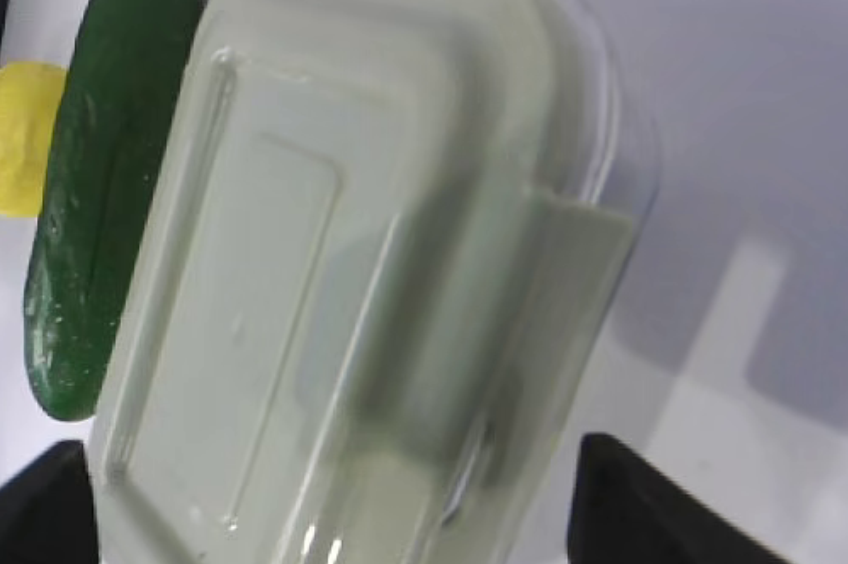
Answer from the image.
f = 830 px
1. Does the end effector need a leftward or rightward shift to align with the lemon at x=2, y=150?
left
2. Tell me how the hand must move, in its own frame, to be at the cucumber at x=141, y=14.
left: 0.053 metres / up: 0.052 metres / forward: 0.172 metres
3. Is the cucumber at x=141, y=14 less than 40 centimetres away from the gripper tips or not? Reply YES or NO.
YES
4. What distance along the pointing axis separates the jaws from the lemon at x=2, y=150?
0.225 metres
